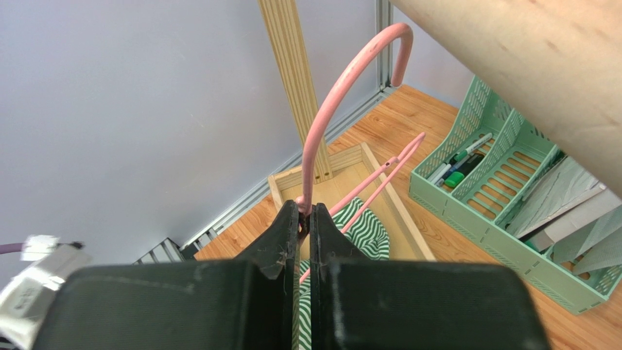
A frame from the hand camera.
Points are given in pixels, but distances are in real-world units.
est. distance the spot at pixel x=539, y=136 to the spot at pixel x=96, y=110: 0.813 m
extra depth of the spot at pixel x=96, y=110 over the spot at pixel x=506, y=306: 0.451 m
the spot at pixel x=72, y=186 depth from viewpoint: 0.523 m
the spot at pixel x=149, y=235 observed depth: 0.686 m
